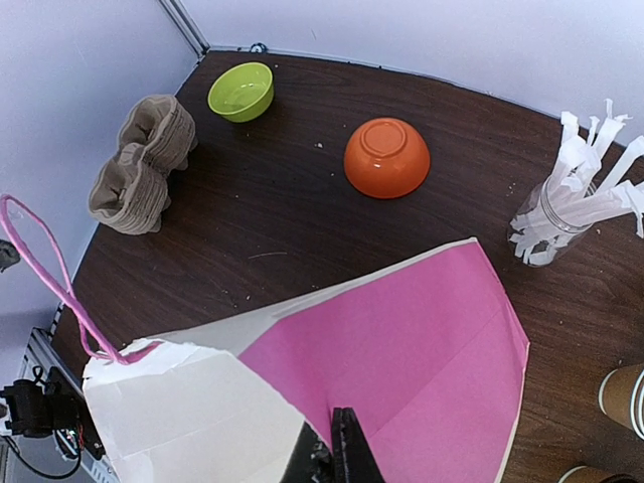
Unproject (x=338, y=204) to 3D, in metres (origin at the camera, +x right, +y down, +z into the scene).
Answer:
(0.015, -0.045, 0.449)

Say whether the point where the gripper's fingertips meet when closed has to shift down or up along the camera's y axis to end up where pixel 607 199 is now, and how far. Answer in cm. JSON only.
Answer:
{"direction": "up", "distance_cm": 8.2}

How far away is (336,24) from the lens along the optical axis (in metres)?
0.483

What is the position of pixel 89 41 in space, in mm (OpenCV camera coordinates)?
(-429, -355, 441)

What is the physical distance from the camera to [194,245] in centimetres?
48.1

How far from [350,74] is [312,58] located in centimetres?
9.0

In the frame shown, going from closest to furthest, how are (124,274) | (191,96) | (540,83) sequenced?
(540,83) < (124,274) < (191,96)

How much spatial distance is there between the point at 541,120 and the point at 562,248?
21.2 centimetres

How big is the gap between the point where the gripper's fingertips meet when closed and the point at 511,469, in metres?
0.362

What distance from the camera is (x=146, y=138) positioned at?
487mm

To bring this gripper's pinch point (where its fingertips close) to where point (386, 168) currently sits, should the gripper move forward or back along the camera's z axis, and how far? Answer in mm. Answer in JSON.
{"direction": "forward", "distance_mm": 311}

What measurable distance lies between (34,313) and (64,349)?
0.124m

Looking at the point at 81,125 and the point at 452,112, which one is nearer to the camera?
the point at 452,112

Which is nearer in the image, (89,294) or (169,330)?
(169,330)

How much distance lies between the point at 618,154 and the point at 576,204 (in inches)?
12.08

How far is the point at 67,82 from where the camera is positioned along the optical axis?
43.9 cm

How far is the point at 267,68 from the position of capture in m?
0.498

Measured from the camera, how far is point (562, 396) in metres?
0.306

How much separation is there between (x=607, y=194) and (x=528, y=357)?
0.768 feet

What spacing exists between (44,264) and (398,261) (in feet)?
2.126

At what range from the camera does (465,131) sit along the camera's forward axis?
443mm

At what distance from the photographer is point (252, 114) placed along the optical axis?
499 mm

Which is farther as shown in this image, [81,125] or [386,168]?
[81,125]

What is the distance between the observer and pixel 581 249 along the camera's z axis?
1.165ft

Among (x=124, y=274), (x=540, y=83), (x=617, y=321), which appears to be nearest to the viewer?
(x=617, y=321)

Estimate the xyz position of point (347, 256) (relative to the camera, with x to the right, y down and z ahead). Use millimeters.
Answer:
(26, 22, 424)

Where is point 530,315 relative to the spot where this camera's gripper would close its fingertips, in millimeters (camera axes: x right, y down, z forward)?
(239, 36, 256)
